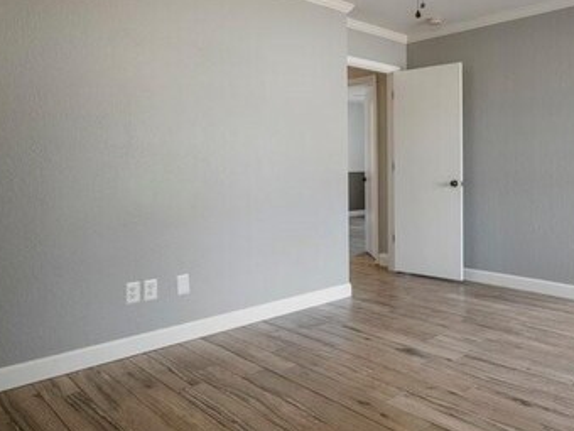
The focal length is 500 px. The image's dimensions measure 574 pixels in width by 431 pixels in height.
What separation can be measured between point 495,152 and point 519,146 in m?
0.23

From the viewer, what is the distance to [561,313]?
135 inches

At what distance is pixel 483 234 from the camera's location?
4.37m

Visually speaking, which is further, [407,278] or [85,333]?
[407,278]

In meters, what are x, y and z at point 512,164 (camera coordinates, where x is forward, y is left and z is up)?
(4.08, -1.98, 0.44)

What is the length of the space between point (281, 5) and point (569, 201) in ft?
8.97

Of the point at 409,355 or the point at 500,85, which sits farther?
the point at 500,85

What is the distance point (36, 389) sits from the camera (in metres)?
2.81

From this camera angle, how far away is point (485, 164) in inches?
169

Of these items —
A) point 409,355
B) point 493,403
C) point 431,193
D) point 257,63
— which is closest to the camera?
point 493,403

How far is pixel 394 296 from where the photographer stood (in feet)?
13.5

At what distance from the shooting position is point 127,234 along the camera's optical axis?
3.10 metres

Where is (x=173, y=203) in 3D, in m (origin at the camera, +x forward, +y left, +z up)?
(3.23, 0.66, 0.09)

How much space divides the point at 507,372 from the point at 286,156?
2068 millimetres

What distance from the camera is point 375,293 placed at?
14.0 feet

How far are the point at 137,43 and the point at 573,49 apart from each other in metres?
3.19

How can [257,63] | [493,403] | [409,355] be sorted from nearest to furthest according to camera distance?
[493,403]
[409,355]
[257,63]

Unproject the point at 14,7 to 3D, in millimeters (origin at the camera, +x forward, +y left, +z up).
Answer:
(2687, 1330, 1050)

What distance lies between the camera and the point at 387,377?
8.53ft

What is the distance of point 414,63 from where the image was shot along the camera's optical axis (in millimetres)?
4833

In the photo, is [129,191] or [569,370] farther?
[129,191]

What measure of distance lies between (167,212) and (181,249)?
250mm

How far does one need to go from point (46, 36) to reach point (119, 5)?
1.41 feet
